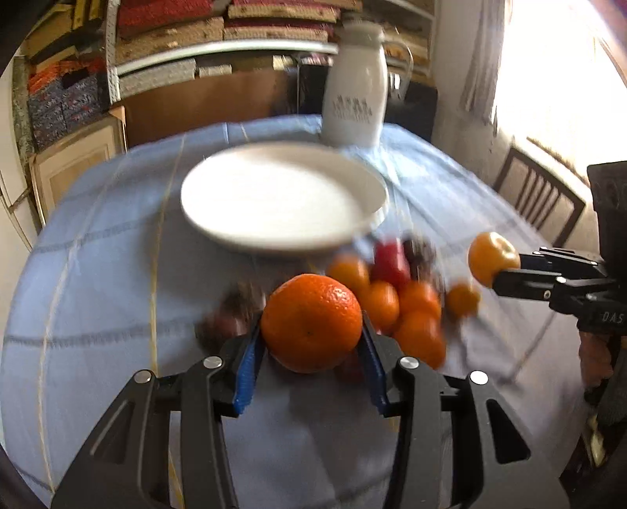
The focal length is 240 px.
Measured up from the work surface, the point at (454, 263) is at 0.0 centimetres.
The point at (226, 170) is 2.0 centimetres above the work surface.
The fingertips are 5.2 centimetres off the work surface.
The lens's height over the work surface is 17.0 centimetres.
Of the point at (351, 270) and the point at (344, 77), the point at (351, 270) is lower.
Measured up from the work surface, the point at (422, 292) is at 3.2 centimetres.
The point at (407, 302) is 2.7 centimetres above the work surface.
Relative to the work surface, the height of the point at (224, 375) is 8.9 centimetres.
